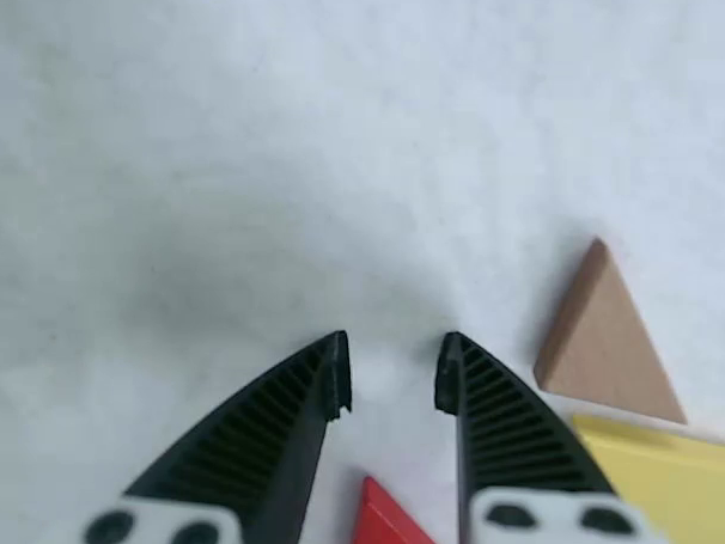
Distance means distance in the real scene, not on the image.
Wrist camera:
Distance (the point at 615,156, the point at 676,47) = 2.0 centimeters
the point at 696,459 to the point at 236,507 straight line = 10.3 centimeters
the point at 236,507 distance from lens = 8.0 centimeters
the point at 430,428 z distance from camera = 13.1 centimeters
lens-to-point at 427,243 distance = 11.0 centimeters
the point at 615,156/the point at 696,459 closer to camera = the point at 615,156
the point at 308,246 compared to the point at 676,47, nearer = the point at 676,47
